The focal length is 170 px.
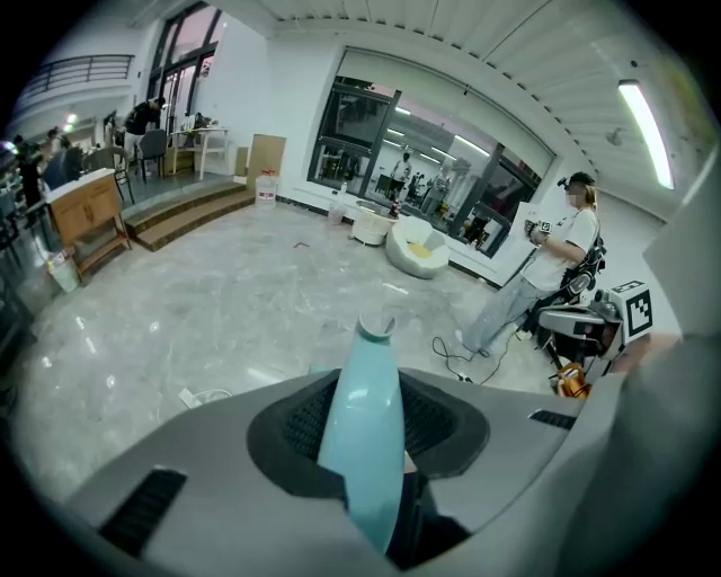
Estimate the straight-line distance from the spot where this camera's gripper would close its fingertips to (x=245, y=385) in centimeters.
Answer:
88.9

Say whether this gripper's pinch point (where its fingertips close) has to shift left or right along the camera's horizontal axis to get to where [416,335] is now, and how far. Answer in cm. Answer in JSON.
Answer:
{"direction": "right", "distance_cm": 40.8}

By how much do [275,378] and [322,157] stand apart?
2.980 metres

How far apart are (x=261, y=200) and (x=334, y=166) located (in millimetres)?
1232

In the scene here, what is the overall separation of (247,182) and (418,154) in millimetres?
2694

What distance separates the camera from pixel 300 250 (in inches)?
62.42

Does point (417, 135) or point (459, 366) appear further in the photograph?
point (417, 135)

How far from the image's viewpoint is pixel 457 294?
1978 mm

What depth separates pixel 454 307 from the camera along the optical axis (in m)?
1.738

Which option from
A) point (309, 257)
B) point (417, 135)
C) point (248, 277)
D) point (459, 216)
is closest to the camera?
point (248, 277)

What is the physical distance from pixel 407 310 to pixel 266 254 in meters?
1.347

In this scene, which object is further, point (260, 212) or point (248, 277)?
point (260, 212)

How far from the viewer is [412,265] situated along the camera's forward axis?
1816 millimetres

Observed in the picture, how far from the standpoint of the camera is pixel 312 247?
1.695 m

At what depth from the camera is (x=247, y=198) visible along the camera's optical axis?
1.907 metres

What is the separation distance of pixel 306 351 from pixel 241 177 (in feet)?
9.527

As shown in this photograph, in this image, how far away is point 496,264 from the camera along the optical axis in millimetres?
2488

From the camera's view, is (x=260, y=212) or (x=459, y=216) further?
(x=459, y=216)

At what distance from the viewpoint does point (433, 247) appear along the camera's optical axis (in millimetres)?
2095

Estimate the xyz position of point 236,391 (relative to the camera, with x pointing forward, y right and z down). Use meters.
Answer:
(0.618, -0.593, 0.477)

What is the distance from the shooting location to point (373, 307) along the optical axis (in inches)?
53.04

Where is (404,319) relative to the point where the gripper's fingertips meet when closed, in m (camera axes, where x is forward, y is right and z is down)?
(1.246, 0.339, 0.188)

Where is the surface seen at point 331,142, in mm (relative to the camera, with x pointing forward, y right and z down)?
(1987, -446, -2142)

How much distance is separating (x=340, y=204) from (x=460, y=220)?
6.246 feet

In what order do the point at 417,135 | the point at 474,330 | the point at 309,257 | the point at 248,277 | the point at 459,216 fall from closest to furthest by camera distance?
the point at 248,277
the point at 474,330
the point at 309,257
the point at 417,135
the point at 459,216

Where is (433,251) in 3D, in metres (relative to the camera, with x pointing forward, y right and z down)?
(2.038, 0.895, -0.486)

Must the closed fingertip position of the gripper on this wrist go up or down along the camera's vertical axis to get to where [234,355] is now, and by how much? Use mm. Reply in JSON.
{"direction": "down", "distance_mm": 290}
